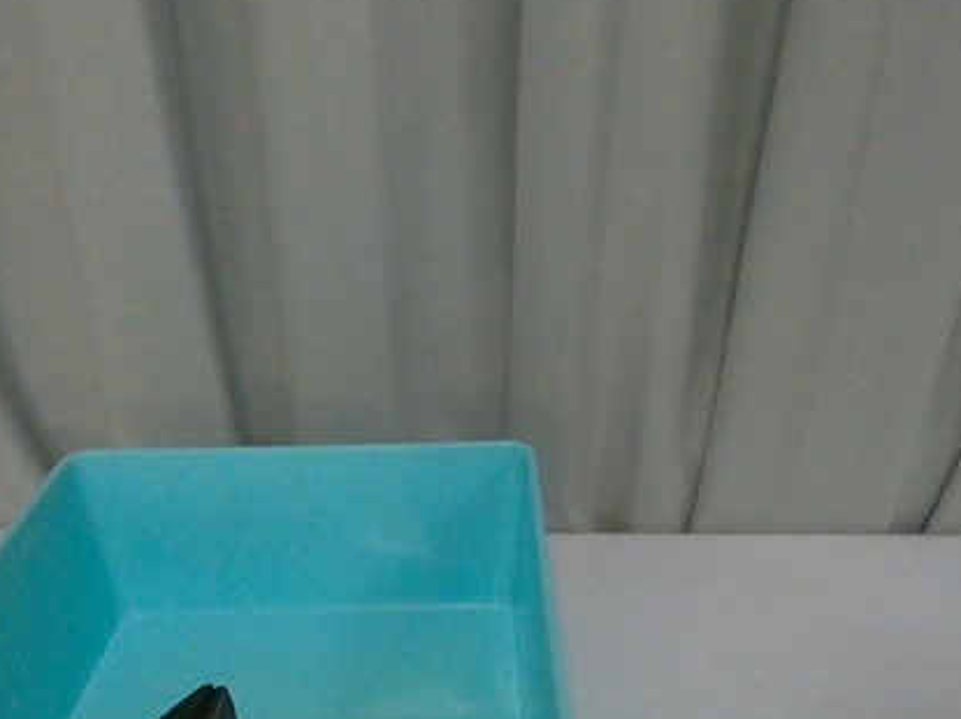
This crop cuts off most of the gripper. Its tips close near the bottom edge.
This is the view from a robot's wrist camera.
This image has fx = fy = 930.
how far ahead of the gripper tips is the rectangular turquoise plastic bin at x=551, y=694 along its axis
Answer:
17.2 cm
